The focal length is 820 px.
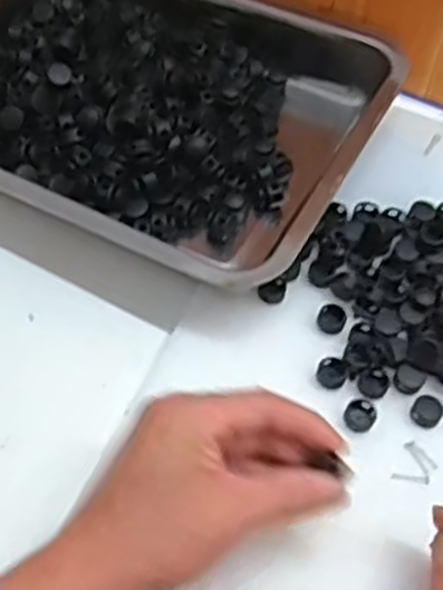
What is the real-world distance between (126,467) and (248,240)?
21.1cm

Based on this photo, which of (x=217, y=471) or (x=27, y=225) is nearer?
(x=217, y=471)

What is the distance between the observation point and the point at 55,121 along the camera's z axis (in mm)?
551

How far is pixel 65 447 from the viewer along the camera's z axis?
0.455 m

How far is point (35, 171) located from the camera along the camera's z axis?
20.67 inches

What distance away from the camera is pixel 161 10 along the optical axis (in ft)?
2.062

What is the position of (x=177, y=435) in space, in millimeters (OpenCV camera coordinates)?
(-20, 63, 368)

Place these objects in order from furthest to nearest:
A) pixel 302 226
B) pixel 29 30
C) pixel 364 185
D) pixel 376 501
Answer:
pixel 29 30
pixel 364 185
pixel 302 226
pixel 376 501

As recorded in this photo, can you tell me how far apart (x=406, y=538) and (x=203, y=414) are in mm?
133

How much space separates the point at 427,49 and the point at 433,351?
251mm

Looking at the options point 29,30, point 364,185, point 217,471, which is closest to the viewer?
point 217,471

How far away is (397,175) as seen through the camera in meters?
0.556

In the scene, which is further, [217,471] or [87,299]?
[87,299]

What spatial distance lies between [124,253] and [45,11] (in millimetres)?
237

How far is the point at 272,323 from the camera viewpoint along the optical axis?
49.9 cm

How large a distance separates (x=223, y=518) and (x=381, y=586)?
10.2 cm

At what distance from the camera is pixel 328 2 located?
1.981 ft

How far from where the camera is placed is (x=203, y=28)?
62.7cm

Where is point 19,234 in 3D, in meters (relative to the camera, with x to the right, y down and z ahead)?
(-0.129, -0.038, 0.522)

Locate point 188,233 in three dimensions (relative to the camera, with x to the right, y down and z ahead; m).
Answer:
(-0.022, -0.040, 0.537)

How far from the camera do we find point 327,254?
20.36 inches

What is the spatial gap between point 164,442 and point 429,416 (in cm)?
17.2

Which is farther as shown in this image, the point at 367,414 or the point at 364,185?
the point at 364,185
